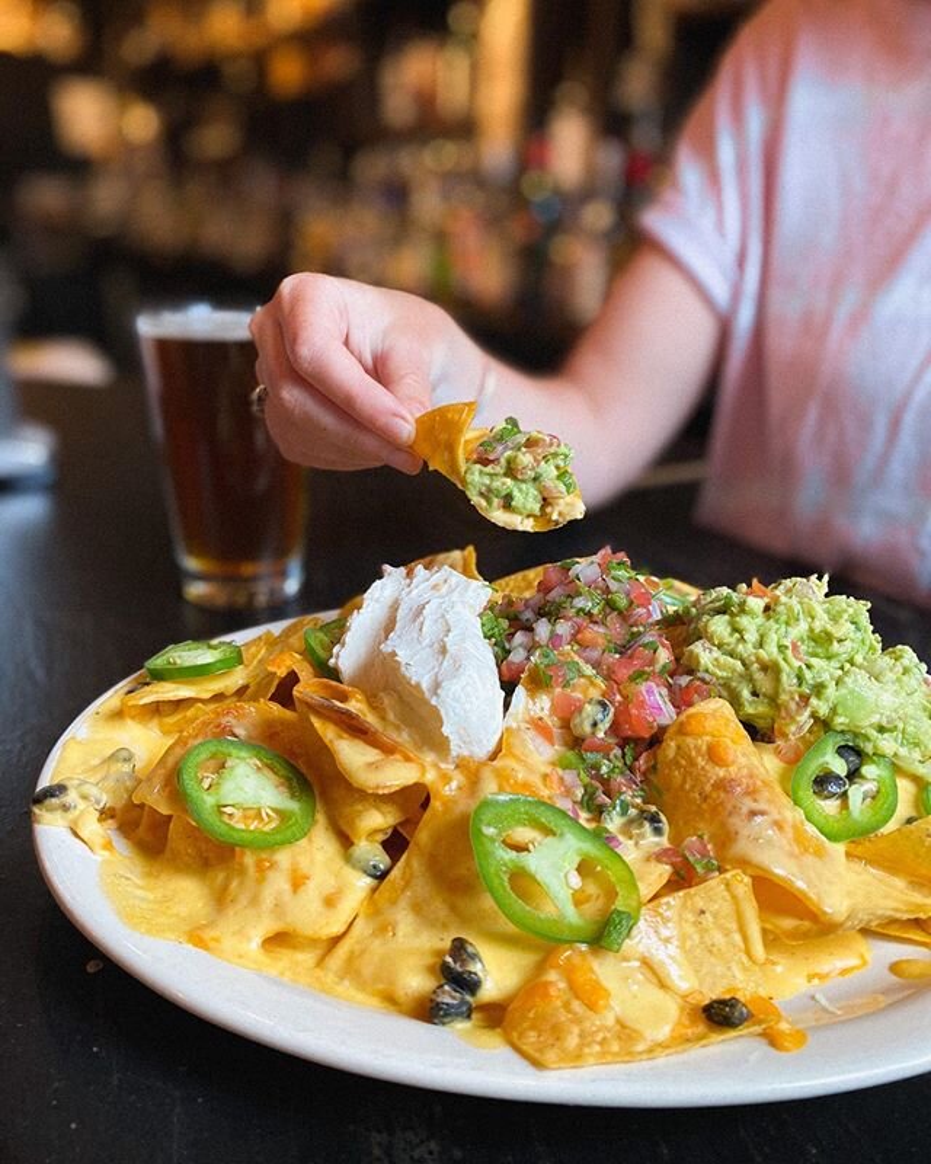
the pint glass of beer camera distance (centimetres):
84.2
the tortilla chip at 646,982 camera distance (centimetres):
51.8
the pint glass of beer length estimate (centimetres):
13.8
